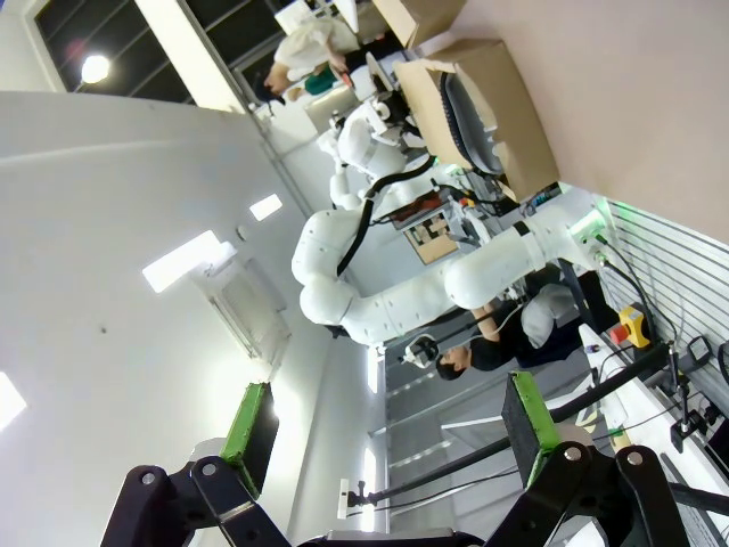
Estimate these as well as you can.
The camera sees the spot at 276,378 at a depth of 299.1 centimeters.
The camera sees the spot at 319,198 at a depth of 597.5 centimeters.
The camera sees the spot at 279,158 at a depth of 577.6 centimeters.
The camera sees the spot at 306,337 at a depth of 383.6 centimeters.
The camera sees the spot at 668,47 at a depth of 20.8 centimeters.
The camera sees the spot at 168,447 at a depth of 176.1 centimeters.
